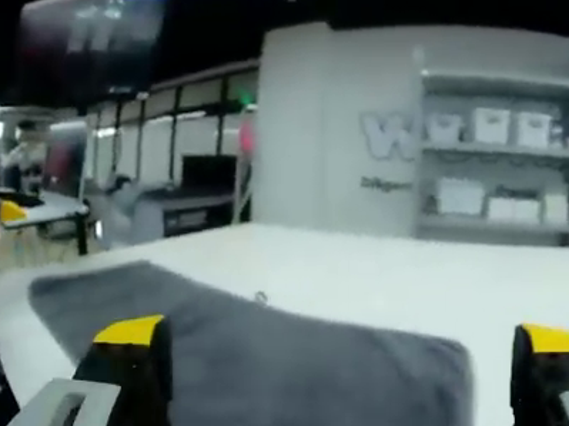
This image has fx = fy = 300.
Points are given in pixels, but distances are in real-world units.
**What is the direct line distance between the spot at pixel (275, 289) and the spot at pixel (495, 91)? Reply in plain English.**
Straight-line distance, the spot at pixel (275, 289) to the spot at pixel (495, 91): 254.3 cm.

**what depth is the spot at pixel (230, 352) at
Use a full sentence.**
The camera is separated from the spot at pixel (230, 352) by 36.5 cm.

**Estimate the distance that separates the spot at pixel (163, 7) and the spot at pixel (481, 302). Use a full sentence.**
The distance of the spot at pixel (163, 7) from the spot at pixel (481, 302) is about 107.0 cm.

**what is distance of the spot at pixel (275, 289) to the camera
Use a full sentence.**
The spot at pixel (275, 289) has a depth from the camera of 60.9 cm.

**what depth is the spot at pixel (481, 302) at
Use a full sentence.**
Measured from the camera, the spot at pixel (481, 302) is 48.3 cm away.

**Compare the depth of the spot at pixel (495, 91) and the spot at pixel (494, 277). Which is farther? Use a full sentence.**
Between the spot at pixel (495, 91) and the spot at pixel (494, 277), the object deeper in the scene is the spot at pixel (495, 91).

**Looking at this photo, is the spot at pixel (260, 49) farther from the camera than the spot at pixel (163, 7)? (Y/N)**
Y

